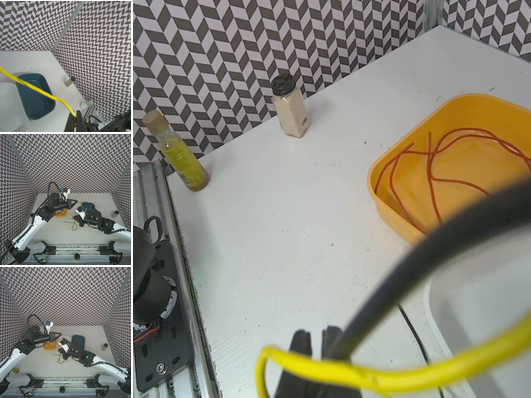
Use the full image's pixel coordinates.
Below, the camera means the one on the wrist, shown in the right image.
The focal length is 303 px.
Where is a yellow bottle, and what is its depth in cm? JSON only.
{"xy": [180, 155], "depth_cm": 54.5}
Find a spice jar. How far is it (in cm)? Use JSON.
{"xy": [291, 108], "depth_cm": 57.2}
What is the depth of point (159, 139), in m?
0.51
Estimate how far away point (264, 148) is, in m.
0.65
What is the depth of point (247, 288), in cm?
44.4
